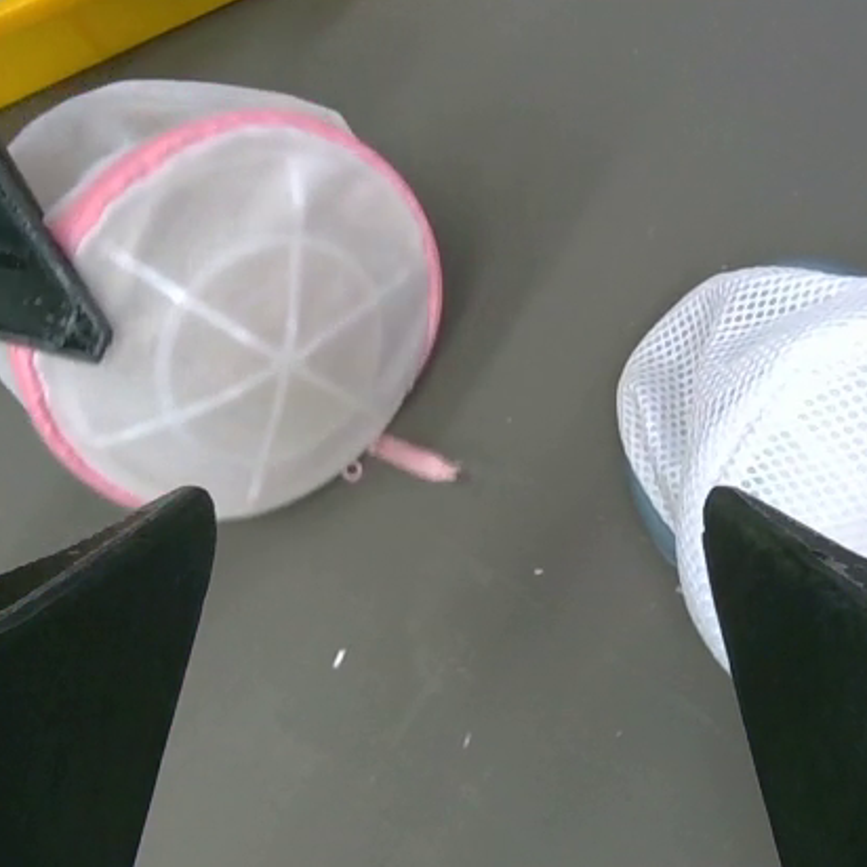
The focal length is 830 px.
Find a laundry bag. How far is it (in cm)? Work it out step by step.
Pixel: (255, 253)
Endpoints: (202, 85), (226, 517)
Apparent size = √((226 - 202)² + (517 - 85)²) = 433 px
Real size ≈ 15.7 cm
Distance = focal length · real size / apparent size = 830 · 15.7 / 433 = 30.1 cm
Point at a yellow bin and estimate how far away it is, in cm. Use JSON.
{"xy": [110, 1], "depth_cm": 40.4}
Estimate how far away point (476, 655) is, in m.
0.34
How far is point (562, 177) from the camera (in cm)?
39.1
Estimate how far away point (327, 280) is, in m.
0.30
